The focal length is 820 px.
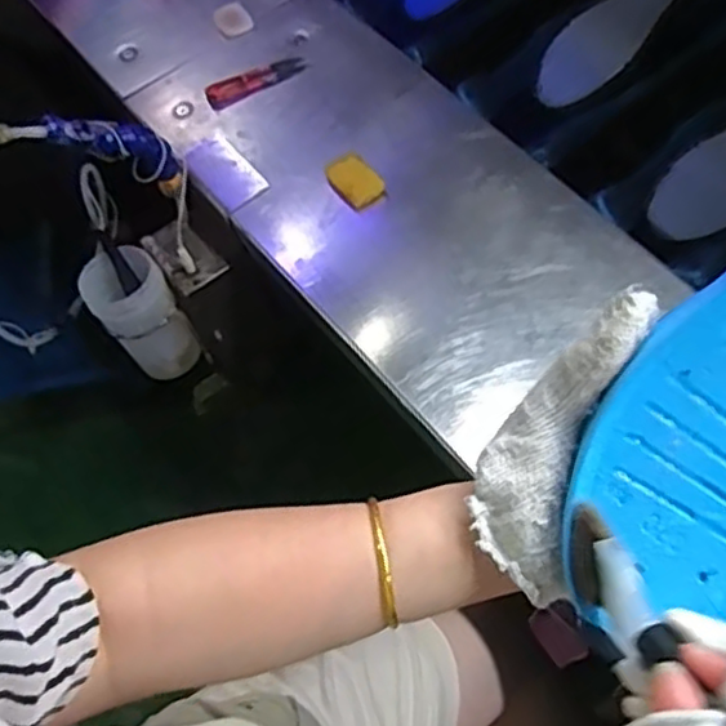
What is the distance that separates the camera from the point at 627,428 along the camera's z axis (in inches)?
12.48

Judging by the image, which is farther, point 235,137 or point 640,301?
point 235,137

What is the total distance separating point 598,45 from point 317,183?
0.324 metres

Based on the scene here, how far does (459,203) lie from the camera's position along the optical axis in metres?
0.727

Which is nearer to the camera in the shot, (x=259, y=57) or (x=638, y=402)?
(x=638, y=402)

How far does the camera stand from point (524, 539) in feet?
1.101

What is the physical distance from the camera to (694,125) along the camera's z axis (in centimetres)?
77.2

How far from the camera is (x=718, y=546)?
0.315 meters

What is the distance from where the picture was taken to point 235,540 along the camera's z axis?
14.44 inches

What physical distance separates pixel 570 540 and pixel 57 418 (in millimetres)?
1348

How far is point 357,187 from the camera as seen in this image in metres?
0.732

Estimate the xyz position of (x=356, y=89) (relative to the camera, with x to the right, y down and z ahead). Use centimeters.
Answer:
(-0.5, -26.4, 81.6)

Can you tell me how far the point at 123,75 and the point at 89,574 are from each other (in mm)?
651

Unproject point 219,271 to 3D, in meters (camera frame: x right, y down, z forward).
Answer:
(-0.135, -0.086, 0.799)

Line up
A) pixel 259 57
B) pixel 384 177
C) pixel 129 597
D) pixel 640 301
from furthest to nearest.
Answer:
pixel 259 57 > pixel 384 177 > pixel 129 597 > pixel 640 301

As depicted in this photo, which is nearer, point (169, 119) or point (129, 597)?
point (129, 597)

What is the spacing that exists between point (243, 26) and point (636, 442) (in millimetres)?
710

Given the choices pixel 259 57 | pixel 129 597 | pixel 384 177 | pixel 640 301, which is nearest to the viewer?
pixel 640 301

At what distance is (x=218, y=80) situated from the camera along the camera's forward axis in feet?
2.765

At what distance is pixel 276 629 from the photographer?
365 mm

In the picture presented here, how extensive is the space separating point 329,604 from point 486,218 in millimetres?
438

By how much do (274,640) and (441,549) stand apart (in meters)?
0.087

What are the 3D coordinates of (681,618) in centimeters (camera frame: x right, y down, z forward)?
(11.5, 9.2, 28.4)
